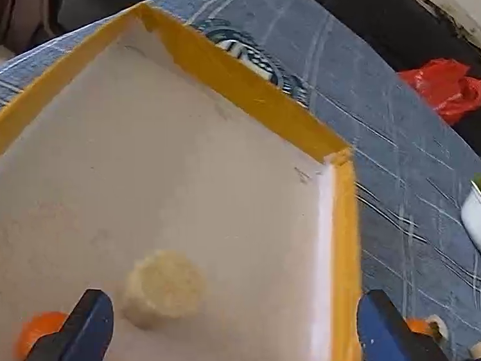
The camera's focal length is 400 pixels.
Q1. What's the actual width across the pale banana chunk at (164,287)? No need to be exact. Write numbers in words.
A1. forty millimetres

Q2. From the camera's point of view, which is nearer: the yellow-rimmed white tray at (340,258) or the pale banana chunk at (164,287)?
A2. the pale banana chunk

